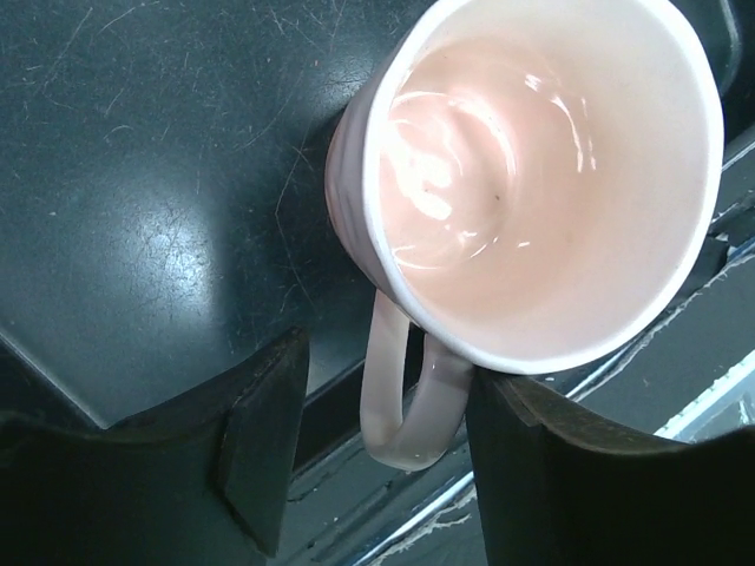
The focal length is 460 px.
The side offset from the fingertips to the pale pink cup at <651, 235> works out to 7.1 centimeters right.
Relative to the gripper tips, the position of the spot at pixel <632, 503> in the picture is lower.
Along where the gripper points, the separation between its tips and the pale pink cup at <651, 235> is 0.7 centimeters.
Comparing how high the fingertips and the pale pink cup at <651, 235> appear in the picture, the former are lower.
